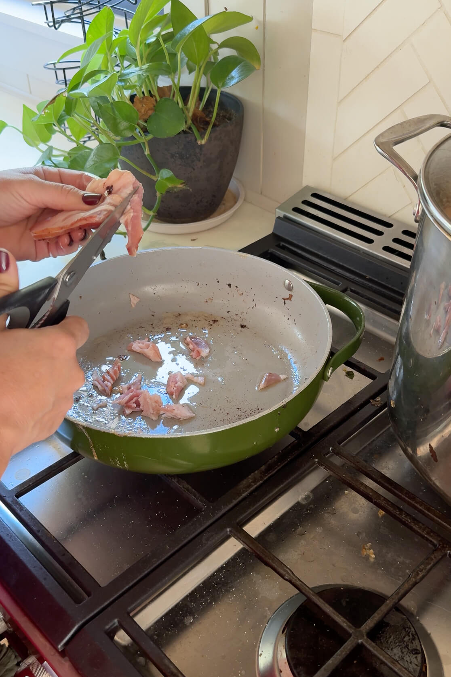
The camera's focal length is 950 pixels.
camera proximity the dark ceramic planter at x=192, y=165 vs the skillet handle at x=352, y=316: the skillet handle
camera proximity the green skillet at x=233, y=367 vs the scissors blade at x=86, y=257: the scissors blade
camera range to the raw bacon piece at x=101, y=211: 87.2 cm
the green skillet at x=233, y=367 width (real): 30.4 cm
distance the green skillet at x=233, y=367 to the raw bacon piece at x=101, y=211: 21.1 cm
